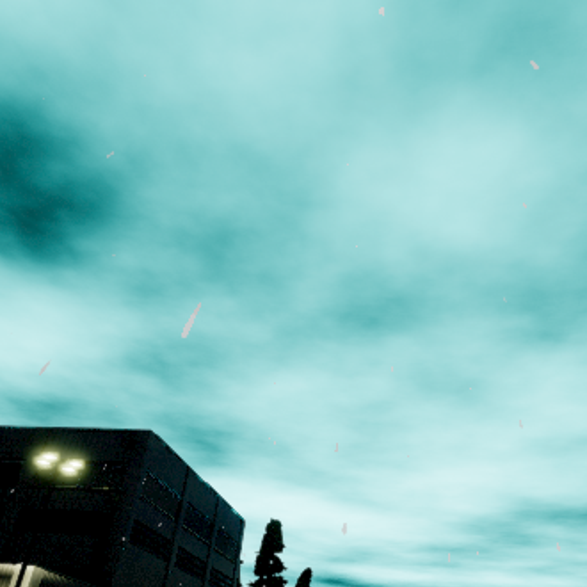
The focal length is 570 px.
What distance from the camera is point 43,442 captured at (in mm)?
41865

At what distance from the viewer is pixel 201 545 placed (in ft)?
163

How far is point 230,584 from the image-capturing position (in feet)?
185

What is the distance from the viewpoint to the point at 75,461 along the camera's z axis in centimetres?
2953

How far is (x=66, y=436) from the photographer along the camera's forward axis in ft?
138

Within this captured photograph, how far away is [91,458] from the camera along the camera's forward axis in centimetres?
4061

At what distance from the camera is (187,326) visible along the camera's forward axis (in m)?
2.31
